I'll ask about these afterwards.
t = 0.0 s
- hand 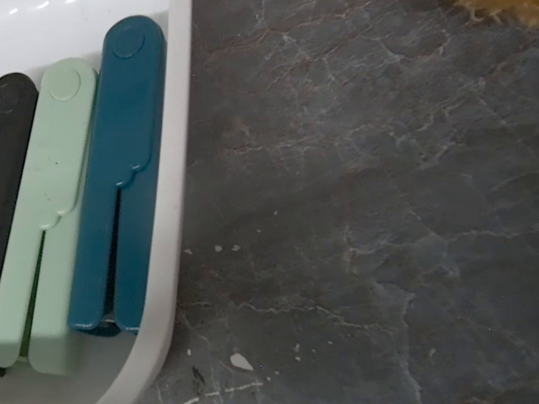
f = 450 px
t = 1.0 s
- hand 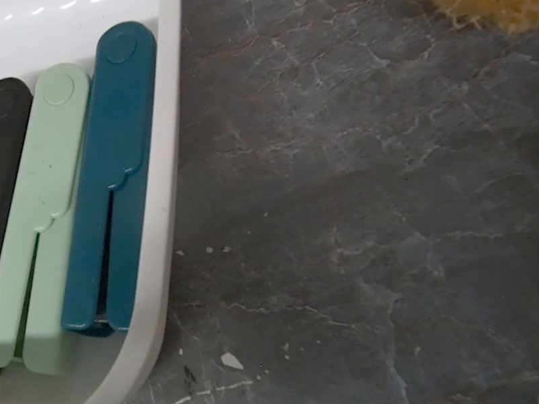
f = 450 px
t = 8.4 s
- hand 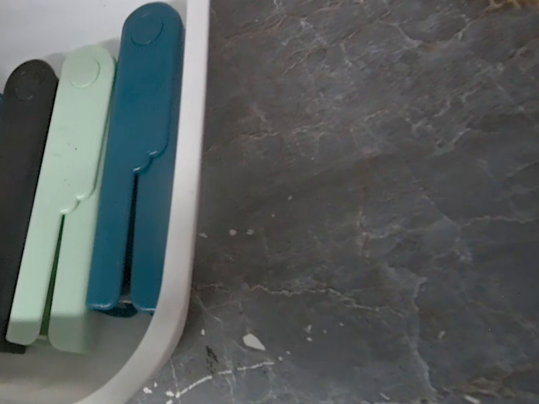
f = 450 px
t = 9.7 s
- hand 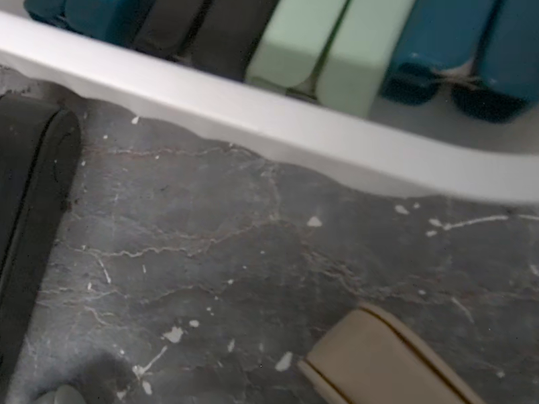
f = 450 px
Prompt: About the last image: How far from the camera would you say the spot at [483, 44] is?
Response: ~15.5 cm

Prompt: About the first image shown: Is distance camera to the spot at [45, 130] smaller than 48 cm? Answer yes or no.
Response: yes

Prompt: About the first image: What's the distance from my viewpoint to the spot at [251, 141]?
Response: ~22.5 cm

